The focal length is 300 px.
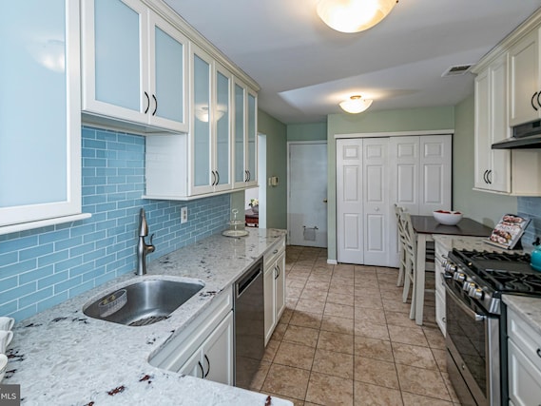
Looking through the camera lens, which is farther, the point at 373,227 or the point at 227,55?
the point at 373,227

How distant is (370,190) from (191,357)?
13.2ft

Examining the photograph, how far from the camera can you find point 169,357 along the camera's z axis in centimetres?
111

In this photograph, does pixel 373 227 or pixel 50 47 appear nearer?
pixel 50 47

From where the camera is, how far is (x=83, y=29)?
3.65ft

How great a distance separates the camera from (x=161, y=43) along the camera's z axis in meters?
1.60

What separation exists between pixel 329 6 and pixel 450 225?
2.66 metres

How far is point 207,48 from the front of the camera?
2.07 meters

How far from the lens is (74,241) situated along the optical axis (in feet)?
4.63

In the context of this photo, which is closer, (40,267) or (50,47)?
(50,47)

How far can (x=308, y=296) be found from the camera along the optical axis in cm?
359

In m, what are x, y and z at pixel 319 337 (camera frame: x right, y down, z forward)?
(0.44, 1.19, 2.70)

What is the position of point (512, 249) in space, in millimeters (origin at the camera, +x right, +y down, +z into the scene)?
(1791, 345, 2302)

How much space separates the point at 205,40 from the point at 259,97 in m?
1.65

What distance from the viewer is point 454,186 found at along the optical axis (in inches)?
174

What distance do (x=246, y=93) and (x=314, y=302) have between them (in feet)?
7.69

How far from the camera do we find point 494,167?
243 centimetres

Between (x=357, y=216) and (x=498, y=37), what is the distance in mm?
2988

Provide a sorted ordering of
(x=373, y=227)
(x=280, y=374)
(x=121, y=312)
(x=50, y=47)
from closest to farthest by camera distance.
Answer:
(x=50, y=47)
(x=121, y=312)
(x=280, y=374)
(x=373, y=227)

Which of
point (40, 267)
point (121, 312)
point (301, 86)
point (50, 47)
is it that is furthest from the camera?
point (301, 86)

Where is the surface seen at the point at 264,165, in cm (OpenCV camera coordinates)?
(-10, -60, 489)

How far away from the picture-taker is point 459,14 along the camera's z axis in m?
1.84

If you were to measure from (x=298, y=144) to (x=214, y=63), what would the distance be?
3749 mm
